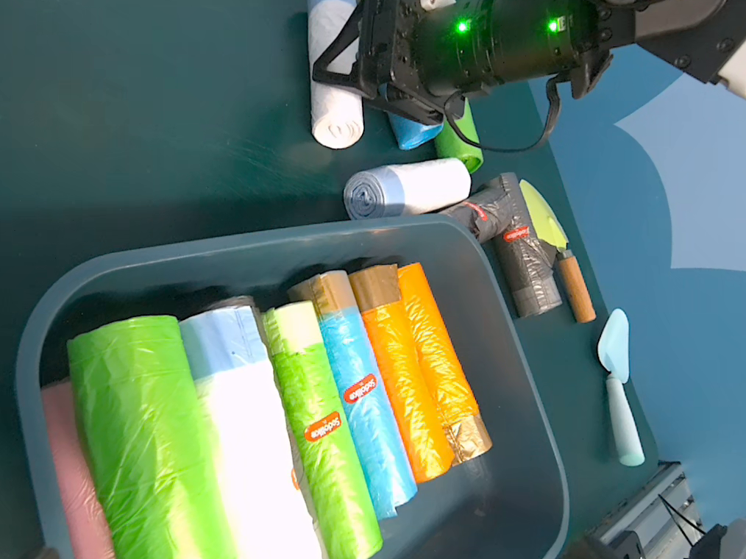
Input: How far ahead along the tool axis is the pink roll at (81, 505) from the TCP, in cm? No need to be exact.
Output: 8 centimetres
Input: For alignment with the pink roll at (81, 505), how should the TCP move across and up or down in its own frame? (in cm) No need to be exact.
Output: Left by 9 centimetres / down by 9 centimetres
